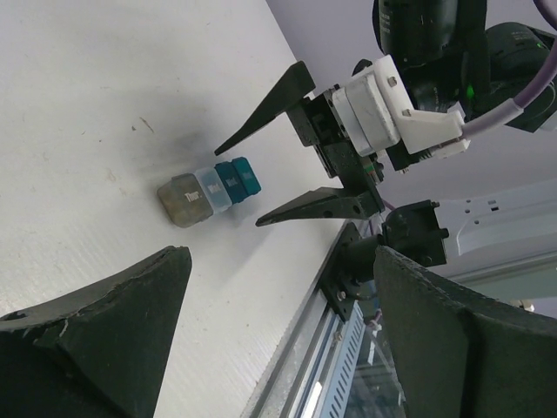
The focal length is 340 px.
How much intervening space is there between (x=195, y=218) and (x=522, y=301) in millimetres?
772

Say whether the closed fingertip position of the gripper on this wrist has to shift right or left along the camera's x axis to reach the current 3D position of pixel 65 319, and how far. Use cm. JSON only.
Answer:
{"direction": "left", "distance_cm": 4.4}

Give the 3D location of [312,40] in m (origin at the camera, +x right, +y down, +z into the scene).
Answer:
(0.068, -0.354, 0.700)

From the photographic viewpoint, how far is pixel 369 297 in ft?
1.661

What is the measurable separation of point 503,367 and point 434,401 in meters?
0.035

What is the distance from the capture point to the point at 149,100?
0.299 meters

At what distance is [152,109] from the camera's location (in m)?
0.299

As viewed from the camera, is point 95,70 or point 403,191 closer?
point 95,70

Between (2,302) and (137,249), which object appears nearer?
(2,302)

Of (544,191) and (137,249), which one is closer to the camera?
(137,249)

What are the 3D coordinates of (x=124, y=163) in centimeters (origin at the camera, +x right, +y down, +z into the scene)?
(-11.6, -3.7, 25.4)

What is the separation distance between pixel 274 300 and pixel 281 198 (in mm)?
138

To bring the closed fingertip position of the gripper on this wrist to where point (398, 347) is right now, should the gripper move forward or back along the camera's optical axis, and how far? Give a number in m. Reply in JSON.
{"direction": "back", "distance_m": 0.033}

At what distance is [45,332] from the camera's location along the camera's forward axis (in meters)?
0.062

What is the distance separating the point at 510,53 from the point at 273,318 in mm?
298

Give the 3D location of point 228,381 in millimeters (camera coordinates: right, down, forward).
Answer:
(-39, 129, 259)

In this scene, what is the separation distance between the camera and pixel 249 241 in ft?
1.131

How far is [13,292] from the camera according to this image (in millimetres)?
170

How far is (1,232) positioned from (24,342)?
0.154 meters

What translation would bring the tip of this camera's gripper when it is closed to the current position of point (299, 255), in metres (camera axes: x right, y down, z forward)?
(0.025, 0.034, 0.268)

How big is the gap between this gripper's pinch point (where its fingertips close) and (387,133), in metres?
0.097

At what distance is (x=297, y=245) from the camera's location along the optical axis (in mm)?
422

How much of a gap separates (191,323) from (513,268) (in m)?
0.734

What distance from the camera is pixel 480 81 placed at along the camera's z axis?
0.253 m

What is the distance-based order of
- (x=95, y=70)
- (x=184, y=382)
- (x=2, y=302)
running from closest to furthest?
1. (x=2, y=302)
2. (x=184, y=382)
3. (x=95, y=70)

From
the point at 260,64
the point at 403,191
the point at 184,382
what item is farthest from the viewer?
the point at 403,191

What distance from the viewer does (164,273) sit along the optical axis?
0.122 m
